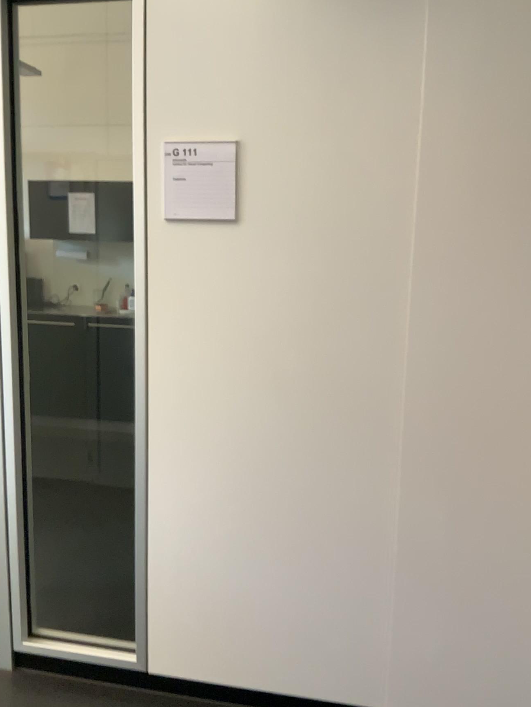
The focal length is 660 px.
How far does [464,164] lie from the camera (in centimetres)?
169

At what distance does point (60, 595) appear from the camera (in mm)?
2702

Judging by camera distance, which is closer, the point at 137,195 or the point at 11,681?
the point at 137,195

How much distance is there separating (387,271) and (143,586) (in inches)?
47.9

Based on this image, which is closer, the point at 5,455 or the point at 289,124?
the point at 289,124

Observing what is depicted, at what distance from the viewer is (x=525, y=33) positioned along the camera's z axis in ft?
5.29

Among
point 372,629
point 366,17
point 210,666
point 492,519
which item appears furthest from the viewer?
point 210,666

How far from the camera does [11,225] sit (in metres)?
2.01

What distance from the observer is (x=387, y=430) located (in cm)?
184

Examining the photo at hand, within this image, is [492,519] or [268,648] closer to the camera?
[492,519]

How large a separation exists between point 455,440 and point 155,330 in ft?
2.96

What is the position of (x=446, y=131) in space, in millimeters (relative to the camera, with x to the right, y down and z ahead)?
(463, -570, 1682)

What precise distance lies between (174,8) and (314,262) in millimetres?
780

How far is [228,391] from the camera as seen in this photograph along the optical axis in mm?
1912

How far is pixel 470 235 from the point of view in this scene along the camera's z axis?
67.4 inches

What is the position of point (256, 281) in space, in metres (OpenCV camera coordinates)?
(-0.02, -0.20, 1.85)

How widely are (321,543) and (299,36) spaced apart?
140cm

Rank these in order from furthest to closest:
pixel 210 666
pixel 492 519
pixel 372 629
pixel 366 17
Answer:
pixel 210 666 → pixel 372 629 → pixel 492 519 → pixel 366 17

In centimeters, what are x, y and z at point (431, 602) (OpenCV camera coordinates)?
(47, 71, 188)

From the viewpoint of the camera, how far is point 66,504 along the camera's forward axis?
3.59 metres

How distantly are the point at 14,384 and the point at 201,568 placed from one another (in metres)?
0.82

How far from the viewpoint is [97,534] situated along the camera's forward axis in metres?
3.26

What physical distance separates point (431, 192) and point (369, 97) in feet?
0.96
